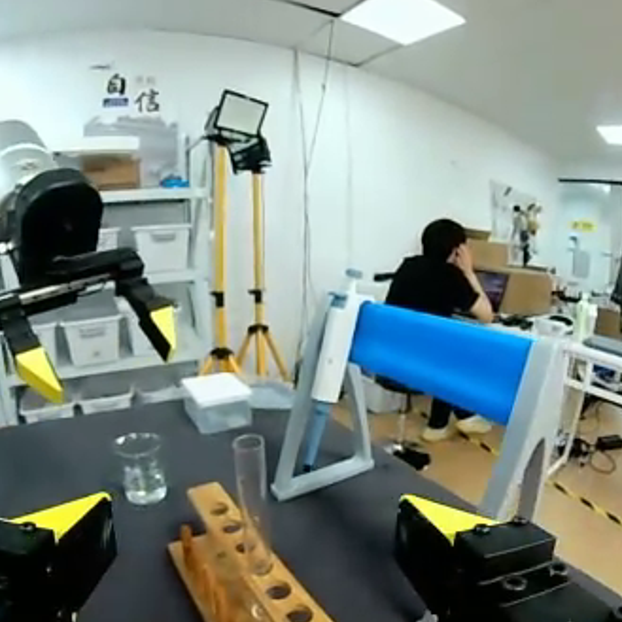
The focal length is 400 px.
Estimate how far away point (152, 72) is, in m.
2.010
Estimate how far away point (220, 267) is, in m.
1.906
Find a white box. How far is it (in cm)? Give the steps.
Location: (163, 244)
Edges: (161, 224), (163, 272)
Size in the image = sqrt((163 - 161)^2 + (272 - 224)^2) = 48 px
True size ≈ 23.7 cm
Depth = focal length * true size / size in the image = 400 * 23.7 / 48 = 197.5 cm
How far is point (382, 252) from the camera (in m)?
3.076
